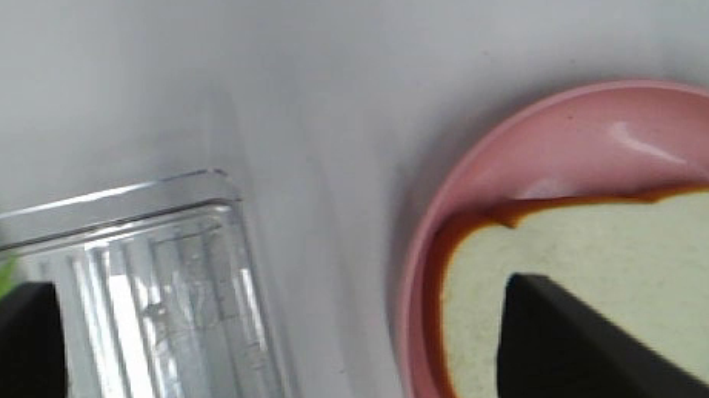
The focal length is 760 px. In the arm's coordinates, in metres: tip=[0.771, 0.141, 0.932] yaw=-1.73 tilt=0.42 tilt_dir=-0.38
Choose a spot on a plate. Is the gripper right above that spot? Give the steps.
Plate: pixel (611, 135)
Spot straight below the gripper: (221, 227)
Error right in the picture ≈ 0.168 m
Error up in the picture ≈ 0.041 m
Picture right, in the arm's axes = (cos(yaw), sin(yaw)) = (cos(-1.73), sin(-1.73)) = (-0.159, -0.987)
Picture up, in the arm's axes = (-sin(yaw), cos(yaw)) = (0.987, -0.159)
Move = error right * picture right + error up * picture up = 0.168 * (-0.159, -0.987) + 0.041 * (0.987, -0.159) = (0.014, -0.172) m
New position = tip + move = (0.771, 0.141) + (0.014, -0.172) = (0.785, -0.031) m
Length of the move = sqrt(0.014^2 + (-0.172)^2) = 0.173 m
Lined up (within 0.02 m)? 0.173 >= 0.02, so no
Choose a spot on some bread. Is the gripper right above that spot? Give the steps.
Bread: pixel (652, 258)
Spot straight below the gripper: (221, 227)
Error right in the picture ≈ 0.172 m
Error up in the picture ≈ -0.009 m
Picture right, in the arm's axes = (cos(yaw), sin(yaw)) = (cos(-1.73), sin(-1.73)) = (-0.159, -0.987)
Picture up, in the arm's axes = (-sin(yaw), cos(yaw)) = (0.987, -0.159)
Move = error right * picture right + error up * picture up = 0.172 * (-0.159, -0.987) + (-0.009) * (0.987, -0.159) = (-0.036, -0.168) m
New position = tip + move = (0.771, 0.141) + (-0.036, -0.168) = (0.735, -0.027) m
Length of the move = sqrt((-0.036)^2 + (-0.168)^2) = 0.172 m
Lined up (within 0.02 m)? 0.172 >= 0.02, so no
